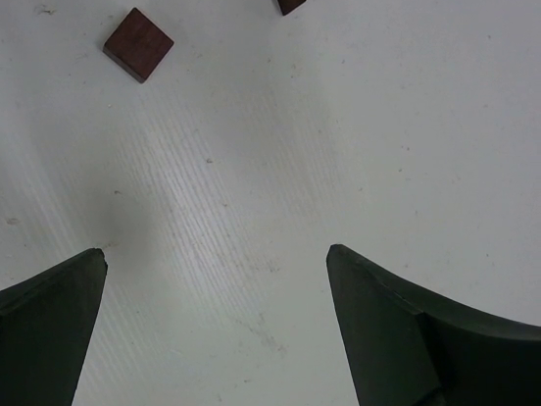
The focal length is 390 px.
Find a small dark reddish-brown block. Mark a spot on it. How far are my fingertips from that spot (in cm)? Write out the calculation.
Where the fingertips would meet: pixel (215, 256), depth ~ 14.9 cm
Small dark reddish-brown block: pixel (139, 45), depth ~ 22.2 cm
Ahead = object depth - fingertip depth = 22.2 - 14.9 = 7.3 cm
Right of the fingertips ~ -4.7 cm
Down from the fingertips ~ -11.2 cm
Total distance = sqrt(ahead**2 + right**2 + down**2) = sqrt(7.3**2 + (-4.7)**2 + (-11.2)**2) = 14.2 cm
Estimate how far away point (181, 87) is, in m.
0.247
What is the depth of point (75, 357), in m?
0.122
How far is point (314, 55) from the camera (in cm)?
28.1
